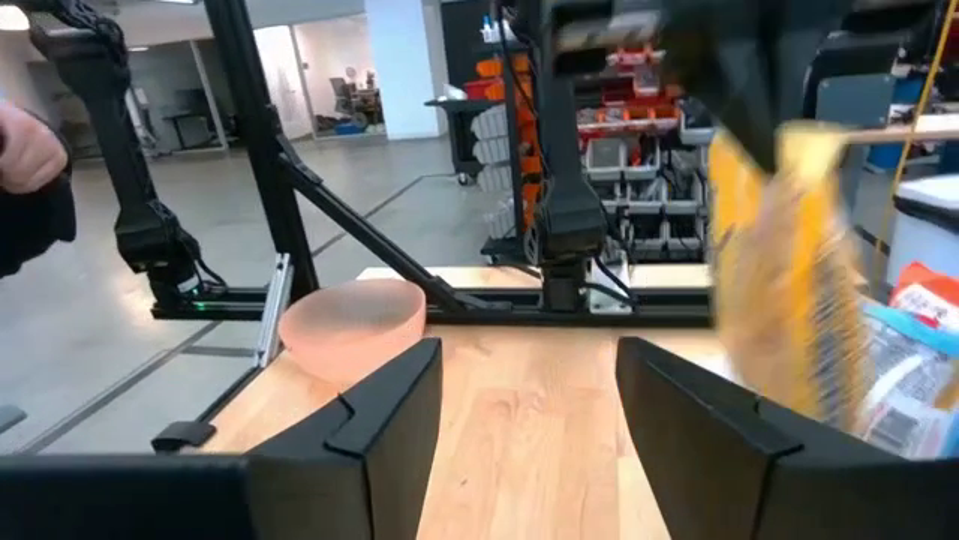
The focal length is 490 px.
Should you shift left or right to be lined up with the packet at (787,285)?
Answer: right
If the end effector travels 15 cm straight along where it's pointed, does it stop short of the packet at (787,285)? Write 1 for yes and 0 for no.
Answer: 0
